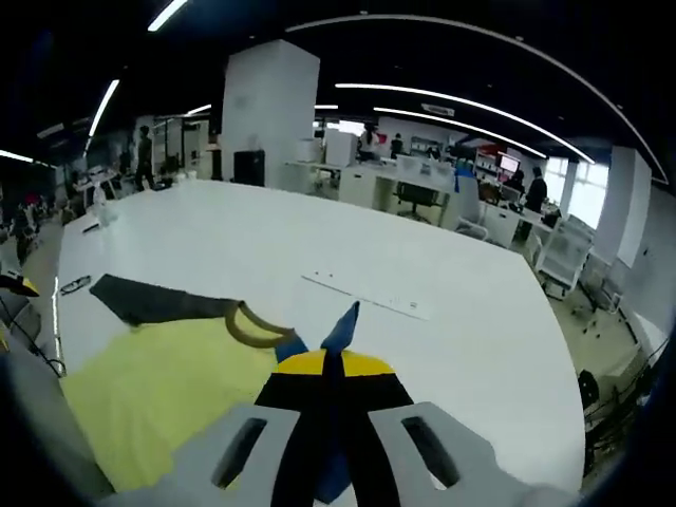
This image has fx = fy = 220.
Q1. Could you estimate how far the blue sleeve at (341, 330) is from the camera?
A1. 12.5 centimetres from the camera.

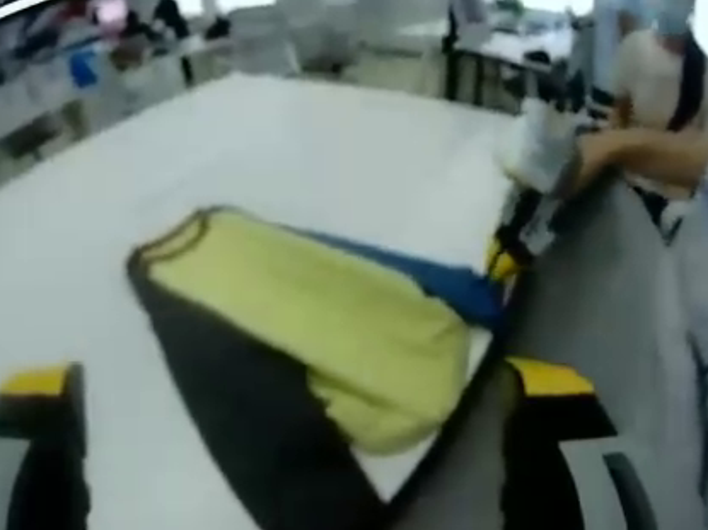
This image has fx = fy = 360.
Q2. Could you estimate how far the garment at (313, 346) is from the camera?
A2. 32.8 centimetres from the camera.

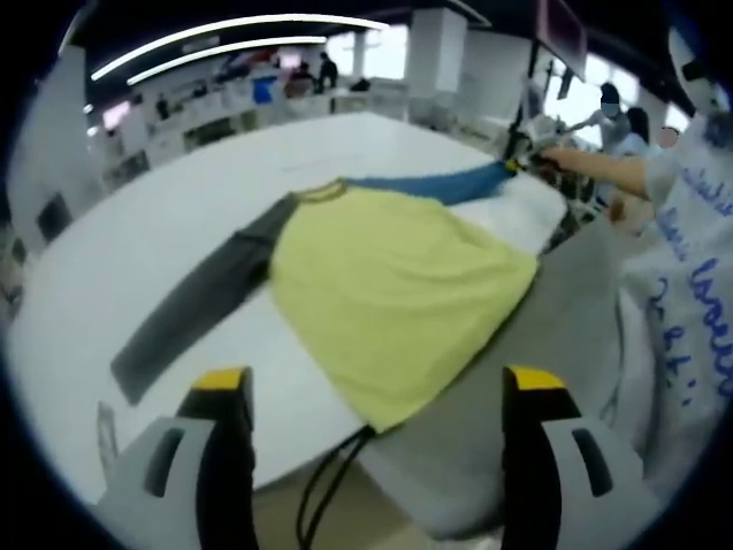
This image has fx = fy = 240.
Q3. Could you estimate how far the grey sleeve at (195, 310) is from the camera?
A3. 27.0 centimetres from the camera.

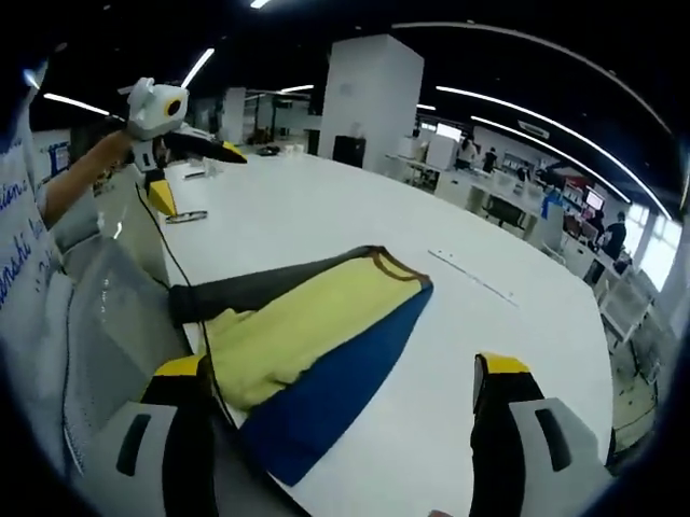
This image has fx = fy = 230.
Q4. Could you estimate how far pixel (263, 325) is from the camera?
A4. 29.6 centimetres from the camera.

